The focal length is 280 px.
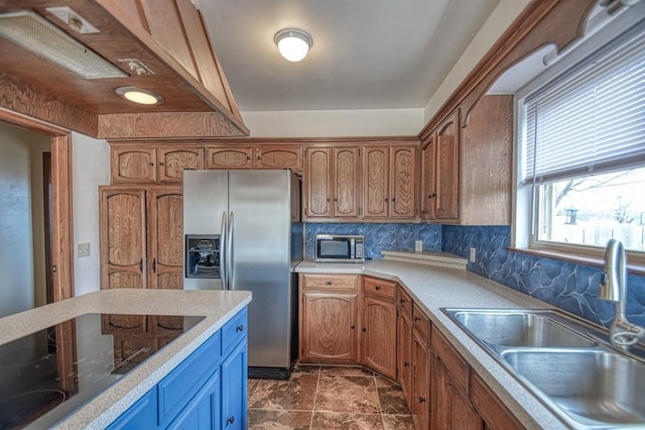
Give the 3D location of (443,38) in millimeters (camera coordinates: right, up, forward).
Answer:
(801, 1160, 1874)

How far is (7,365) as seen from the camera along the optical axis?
835mm

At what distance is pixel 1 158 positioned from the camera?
2529 mm

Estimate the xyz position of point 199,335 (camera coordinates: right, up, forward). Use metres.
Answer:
(-0.47, -0.45, 1.07)

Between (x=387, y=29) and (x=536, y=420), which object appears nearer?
(x=536, y=420)

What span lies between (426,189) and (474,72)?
112 cm

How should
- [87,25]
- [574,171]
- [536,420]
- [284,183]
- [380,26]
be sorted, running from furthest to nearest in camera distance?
[284,183], [380,26], [574,171], [87,25], [536,420]

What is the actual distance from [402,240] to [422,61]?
1738 millimetres

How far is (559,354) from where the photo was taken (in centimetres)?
101

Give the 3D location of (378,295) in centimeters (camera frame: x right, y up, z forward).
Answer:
(47, -67, 238)

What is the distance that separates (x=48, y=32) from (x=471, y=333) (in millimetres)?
1745

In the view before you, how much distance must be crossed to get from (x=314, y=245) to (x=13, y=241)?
2.79 meters

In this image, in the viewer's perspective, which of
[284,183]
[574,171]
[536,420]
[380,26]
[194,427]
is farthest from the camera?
[284,183]

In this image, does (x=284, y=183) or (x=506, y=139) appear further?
(x=284, y=183)

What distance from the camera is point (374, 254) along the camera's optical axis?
10.2 feet

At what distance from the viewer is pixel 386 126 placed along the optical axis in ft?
10.1

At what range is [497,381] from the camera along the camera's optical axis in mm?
801

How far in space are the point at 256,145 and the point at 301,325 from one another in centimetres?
177

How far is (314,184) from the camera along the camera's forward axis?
9.42 ft

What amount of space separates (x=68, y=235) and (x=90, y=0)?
2346 millimetres

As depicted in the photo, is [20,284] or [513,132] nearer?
[513,132]

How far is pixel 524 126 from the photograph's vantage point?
1733 mm

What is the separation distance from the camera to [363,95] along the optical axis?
2736mm
